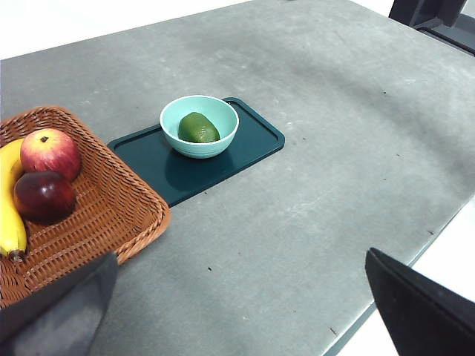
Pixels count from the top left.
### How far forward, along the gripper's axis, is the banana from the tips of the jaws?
24.8 centimeters

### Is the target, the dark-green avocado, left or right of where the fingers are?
left

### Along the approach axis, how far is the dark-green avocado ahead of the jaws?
41.8 centimeters

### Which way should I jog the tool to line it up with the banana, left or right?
left

